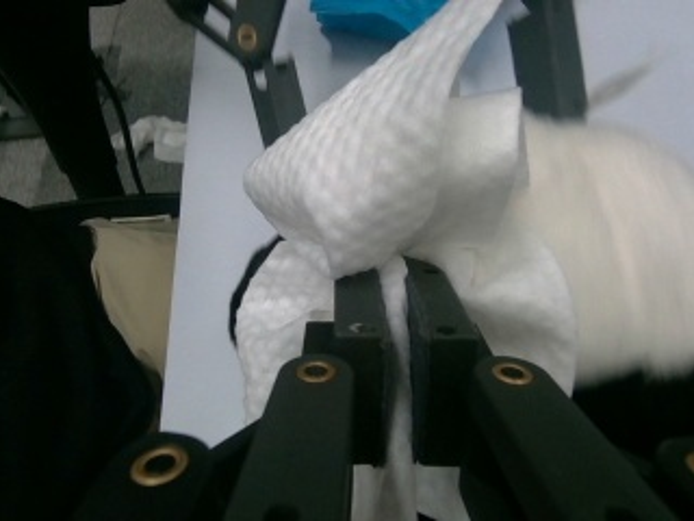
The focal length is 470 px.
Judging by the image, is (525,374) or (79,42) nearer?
(525,374)

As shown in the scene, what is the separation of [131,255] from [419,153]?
0.331 m

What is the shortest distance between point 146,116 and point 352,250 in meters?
1.309

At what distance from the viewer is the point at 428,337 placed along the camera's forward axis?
75 millimetres

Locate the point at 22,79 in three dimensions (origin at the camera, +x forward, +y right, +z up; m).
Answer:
(0.410, -0.288, 0.161)

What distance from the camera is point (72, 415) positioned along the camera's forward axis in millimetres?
299

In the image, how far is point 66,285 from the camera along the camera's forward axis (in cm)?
33.4

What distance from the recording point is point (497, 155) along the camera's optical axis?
0.300 ft

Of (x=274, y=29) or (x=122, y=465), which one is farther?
(x=274, y=29)

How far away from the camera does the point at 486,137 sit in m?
0.092

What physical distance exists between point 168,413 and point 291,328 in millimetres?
144

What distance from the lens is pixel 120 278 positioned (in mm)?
351

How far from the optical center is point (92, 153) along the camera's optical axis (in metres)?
0.499

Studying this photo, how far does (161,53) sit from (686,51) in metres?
1.367

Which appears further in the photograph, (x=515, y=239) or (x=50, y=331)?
(x=50, y=331)

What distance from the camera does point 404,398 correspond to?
0.086 m

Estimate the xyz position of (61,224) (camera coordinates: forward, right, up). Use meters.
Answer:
(0.395, -0.243, 0.030)

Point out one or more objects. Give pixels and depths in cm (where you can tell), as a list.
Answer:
- panda (638,250)
- white wet wipe (378,163): 8.5 cm
